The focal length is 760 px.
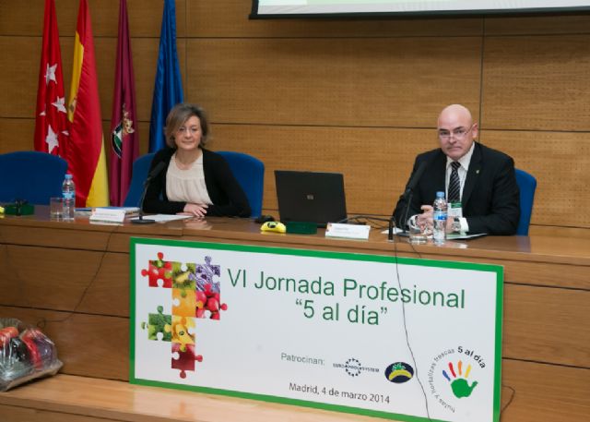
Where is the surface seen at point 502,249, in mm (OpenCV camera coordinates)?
(704, 131, 2586)

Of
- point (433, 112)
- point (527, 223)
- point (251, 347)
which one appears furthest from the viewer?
point (433, 112)

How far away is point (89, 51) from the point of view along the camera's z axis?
5.26m

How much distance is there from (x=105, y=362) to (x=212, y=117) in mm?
2609

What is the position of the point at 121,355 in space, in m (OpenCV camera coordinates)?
(-0.69, 0.57, 3.05)

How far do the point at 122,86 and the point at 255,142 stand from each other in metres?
1.00

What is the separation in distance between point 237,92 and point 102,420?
294 cm

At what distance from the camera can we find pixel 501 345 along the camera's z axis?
2521 millimetres

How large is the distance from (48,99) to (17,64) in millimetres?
540

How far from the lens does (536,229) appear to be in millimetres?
4797

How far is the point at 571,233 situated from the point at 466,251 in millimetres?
2441

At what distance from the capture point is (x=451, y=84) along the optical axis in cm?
484

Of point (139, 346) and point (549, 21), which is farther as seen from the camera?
point (549, 21)

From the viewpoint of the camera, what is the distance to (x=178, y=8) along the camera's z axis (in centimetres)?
536

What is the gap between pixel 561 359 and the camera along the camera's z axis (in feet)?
8.15

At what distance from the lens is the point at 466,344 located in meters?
2.55

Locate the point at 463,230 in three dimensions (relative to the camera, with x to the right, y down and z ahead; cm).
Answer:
(67, 8, 304)

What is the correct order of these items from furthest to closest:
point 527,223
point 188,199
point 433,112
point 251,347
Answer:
point 433,112 > point 188,199 > point 527,223 > point 251,347

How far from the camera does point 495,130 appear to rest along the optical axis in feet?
15.8

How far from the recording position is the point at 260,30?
17.0 feet

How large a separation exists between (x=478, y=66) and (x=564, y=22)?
0.56 m

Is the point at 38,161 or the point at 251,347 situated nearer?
the point at 251,347

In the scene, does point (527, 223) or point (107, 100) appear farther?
point (107, 100)
